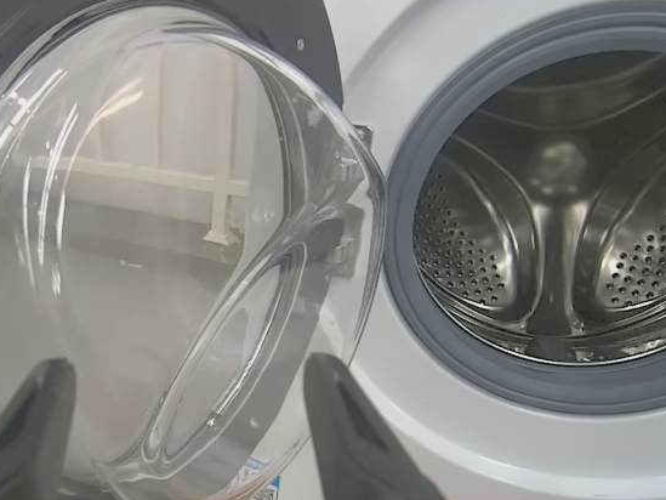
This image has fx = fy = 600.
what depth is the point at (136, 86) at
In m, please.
0.27

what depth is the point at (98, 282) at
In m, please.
0.27

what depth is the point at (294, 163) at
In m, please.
0.37

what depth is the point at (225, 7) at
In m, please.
0.33

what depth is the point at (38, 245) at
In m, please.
0.24

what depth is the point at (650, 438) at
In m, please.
0.57

